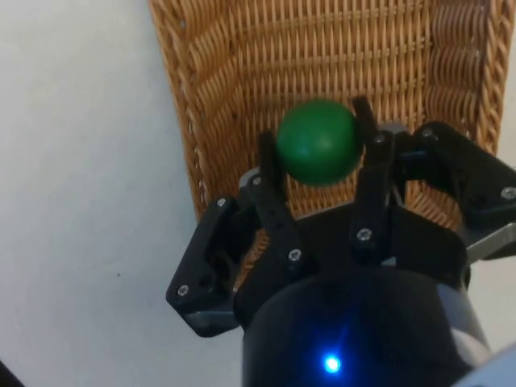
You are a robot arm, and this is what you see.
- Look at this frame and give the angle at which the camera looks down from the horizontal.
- 57 deg.
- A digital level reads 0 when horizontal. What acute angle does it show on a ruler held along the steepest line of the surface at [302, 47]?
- 3 deg.
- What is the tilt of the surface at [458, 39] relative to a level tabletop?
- 70 deg.
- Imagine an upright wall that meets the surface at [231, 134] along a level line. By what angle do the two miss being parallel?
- 25 deg.
